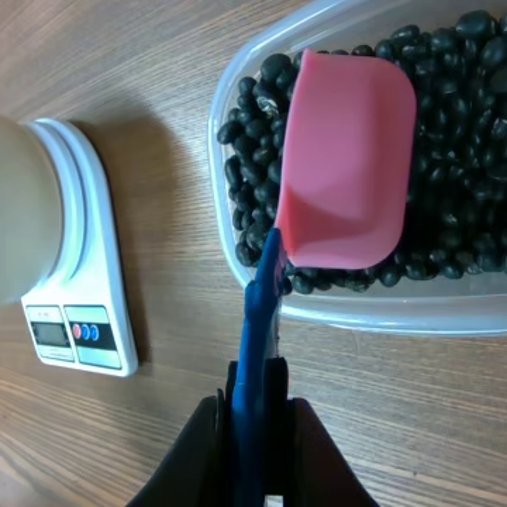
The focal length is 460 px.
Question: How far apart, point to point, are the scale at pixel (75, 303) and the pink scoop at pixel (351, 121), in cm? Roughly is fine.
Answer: Roughly 32 cm.

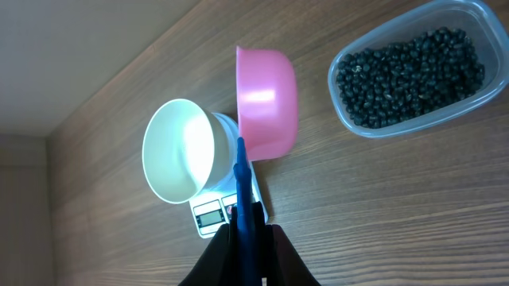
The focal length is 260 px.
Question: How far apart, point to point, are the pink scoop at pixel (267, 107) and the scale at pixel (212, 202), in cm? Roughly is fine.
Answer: Roughly 36 cm.

